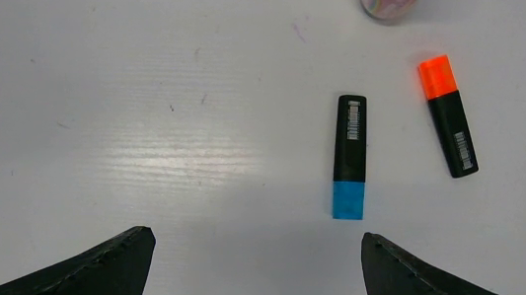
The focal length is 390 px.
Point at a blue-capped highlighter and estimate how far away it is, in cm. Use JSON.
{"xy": [350, 156], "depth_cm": 32.2}
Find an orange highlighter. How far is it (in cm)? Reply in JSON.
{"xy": [440, 88], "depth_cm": 32.6}
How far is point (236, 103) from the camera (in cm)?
32.6
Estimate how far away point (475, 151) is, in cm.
34.6
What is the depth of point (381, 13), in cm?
32.0
